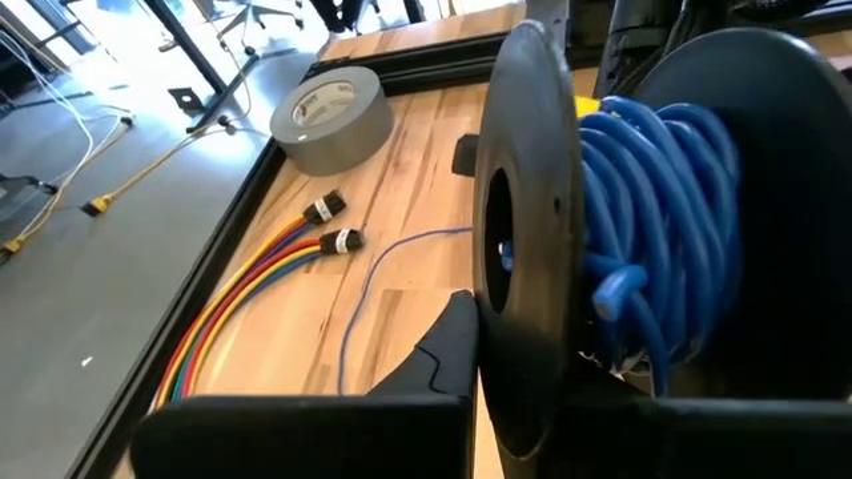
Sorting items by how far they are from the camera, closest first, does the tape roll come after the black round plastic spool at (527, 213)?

yes

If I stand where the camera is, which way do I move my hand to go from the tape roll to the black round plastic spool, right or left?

right

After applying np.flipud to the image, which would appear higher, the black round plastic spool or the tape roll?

the black round plastic spool

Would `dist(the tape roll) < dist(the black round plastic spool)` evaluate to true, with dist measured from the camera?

no

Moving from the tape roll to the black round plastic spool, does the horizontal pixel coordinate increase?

yes

